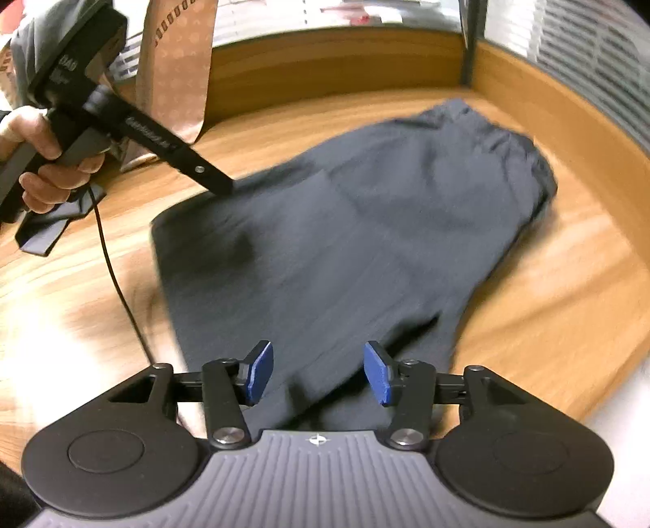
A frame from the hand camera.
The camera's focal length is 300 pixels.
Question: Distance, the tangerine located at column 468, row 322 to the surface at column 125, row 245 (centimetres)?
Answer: not in the image

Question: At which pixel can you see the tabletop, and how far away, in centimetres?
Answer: column 548, row 325, 20.5 centimeters

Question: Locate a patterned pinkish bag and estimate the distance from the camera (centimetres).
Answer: column 175, row 68, 34.2 centimeters

